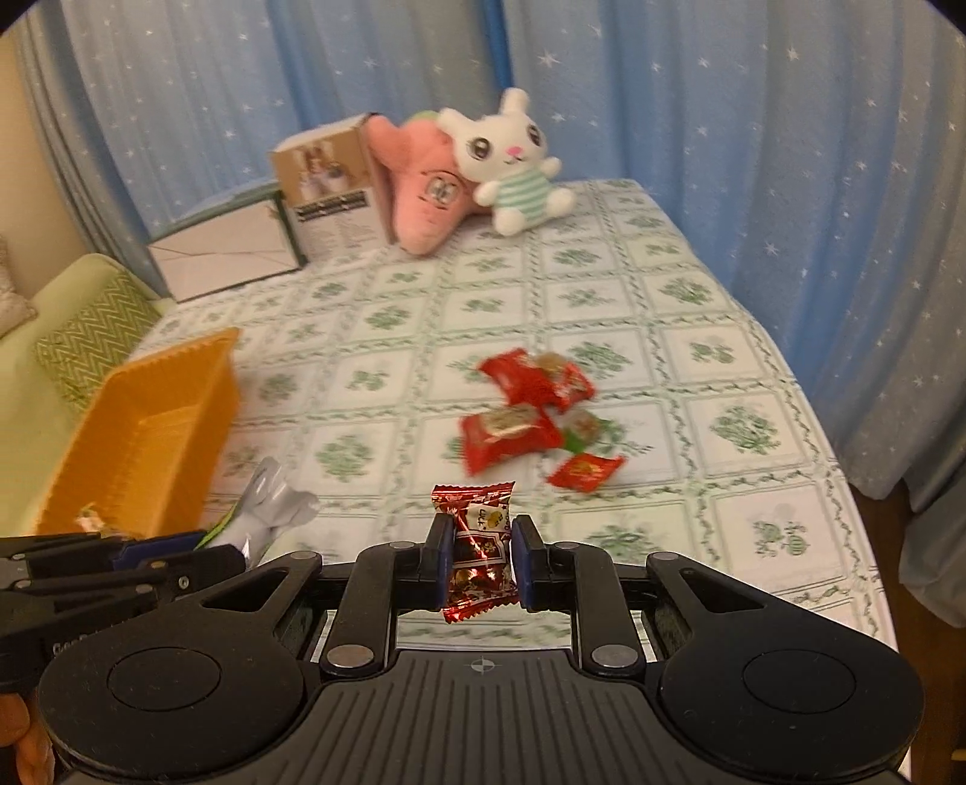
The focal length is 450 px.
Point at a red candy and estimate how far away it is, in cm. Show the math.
Pixel: (508, 432)
Edges: (463, 448), (549, 419)
Span in pixels = sqrt((549 - 463)^2 + (448 - 419)^2) = 91 px
Actual span ≈ 6.2 cm
Depth = focal length * actual span / span in pixels = 450 * 6.2 / 91 = 30.7 cm
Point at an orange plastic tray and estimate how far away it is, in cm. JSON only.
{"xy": [149, 439], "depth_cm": 41.0}
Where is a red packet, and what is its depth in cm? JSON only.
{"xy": [481, 584], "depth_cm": 13.0}
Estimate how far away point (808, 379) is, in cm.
89.0
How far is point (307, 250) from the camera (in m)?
0.61
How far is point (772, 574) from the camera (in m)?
0.22
